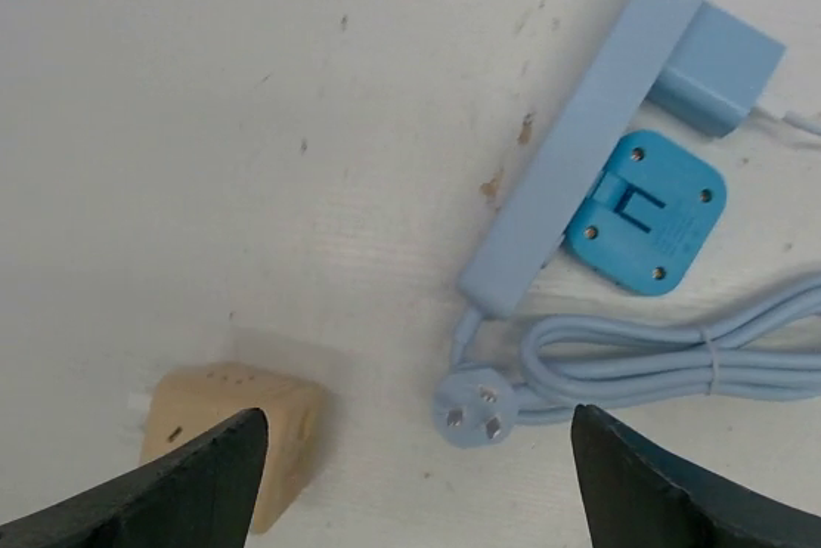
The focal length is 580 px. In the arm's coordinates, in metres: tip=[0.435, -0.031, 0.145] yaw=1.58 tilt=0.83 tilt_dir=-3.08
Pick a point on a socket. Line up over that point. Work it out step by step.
Socket: pixel (561, 166)
Going straight down, the gripper lands at: (444, 367)
Error right in the picture ≈ 0.048 m
Error up in the picture ≈ 0.084 m
Picture right, in the arm's axes = (cos(yaw), sin(yaw)) = (cos(1.58), sin(1.58)) = (-0.009, 1.000)
Picture up, in the arm's axes = (-sin(yaw), cos(yaw)) = (-1.000, -0.009)
Move = error right × picture right + error up × picture up = 0.048 × (-0.009, 1.000) + 0.084 × (-1.000, -0.009) = (-0.084, 0.047) m
Target = tip + move = (0.435, -0.031) + (-0.084, 0.047) = (0.351, 0.016) m
Distance to move = √((-0.084)² + 0.047²) = 0.096 m
Lined up already (within 0.02 m)? 0.096 ≥ 0.02, so no
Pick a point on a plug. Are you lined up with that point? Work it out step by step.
Plug: pixel (716, 65)
Going straight down, the gripper lands at: (444, 367)
Error right in the picture ≈ 0.115 m
Error up in the picture ≈ 0.130 m
Picture right, in the arm's axes = (cos(yaw), sin(yaw)) = (cos(1.58), sin(1.58)) = (-0.009, 1.000)
Picture up, in the arm's axes = (-sin(yaw), cos(yaw)) = (-1.000, -0.009)
Move = error right × picture right + error up × picture up = 0.115 × (-0.009, 1.000) + 0.130 × (-1.000, -0.009) = (-0.131, 0.114) m
Target = tip + move = (0.435, -0.031) + (-0.131, 0.114) = (0.304, 0.083) m
Distance to move = √((-0.131)² + 0.114²) = 0.174 m
Lined up (within 0.02 m)? 0.174 ≥ 0.02, so no
